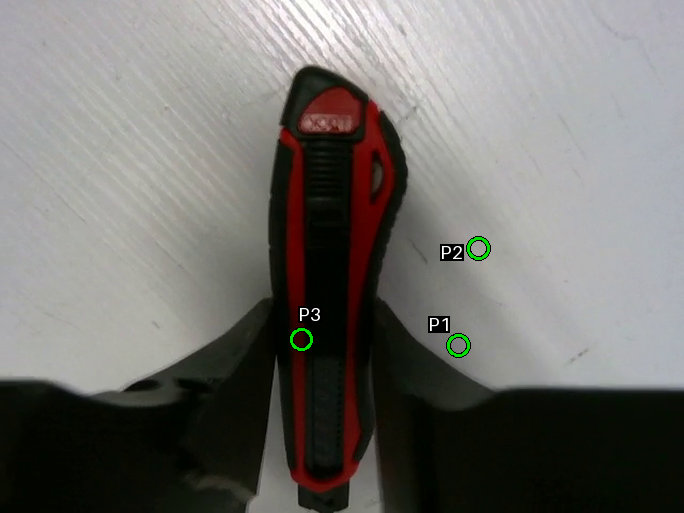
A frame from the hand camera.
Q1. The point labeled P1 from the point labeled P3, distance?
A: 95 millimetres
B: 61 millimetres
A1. B

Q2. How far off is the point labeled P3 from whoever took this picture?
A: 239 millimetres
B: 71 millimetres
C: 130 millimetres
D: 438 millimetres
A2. C

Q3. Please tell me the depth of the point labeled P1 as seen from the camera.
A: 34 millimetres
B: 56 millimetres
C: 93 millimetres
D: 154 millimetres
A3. D

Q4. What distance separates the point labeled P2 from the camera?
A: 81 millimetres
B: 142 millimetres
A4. B

